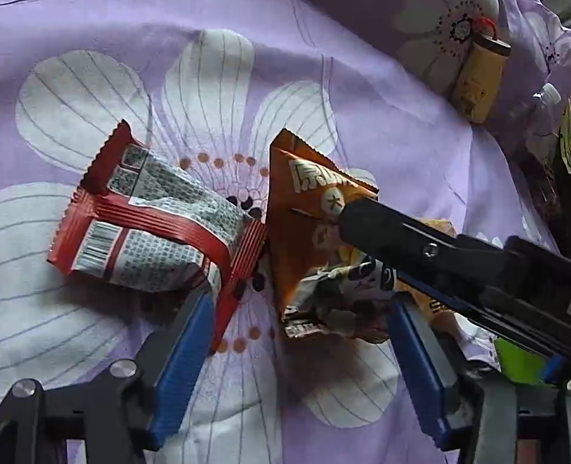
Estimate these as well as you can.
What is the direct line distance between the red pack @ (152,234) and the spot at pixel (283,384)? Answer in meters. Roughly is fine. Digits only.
0.08

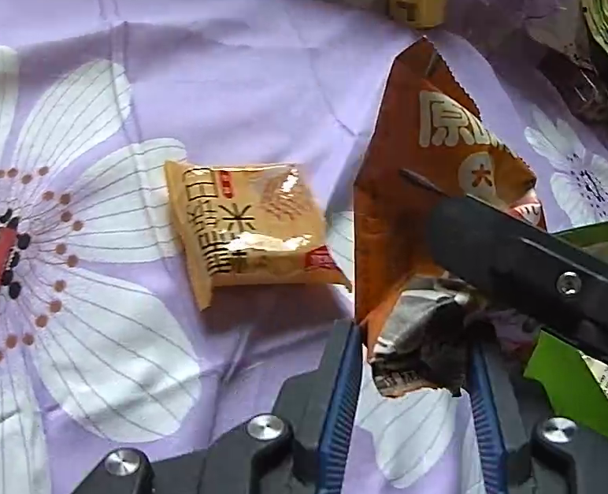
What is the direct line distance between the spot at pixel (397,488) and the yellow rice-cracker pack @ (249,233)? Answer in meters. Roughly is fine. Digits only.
0.14

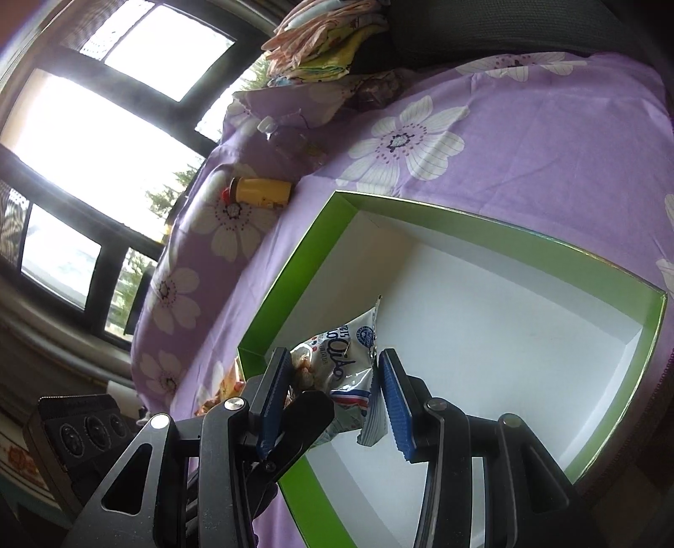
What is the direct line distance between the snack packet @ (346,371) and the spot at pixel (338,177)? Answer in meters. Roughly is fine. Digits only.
0.38

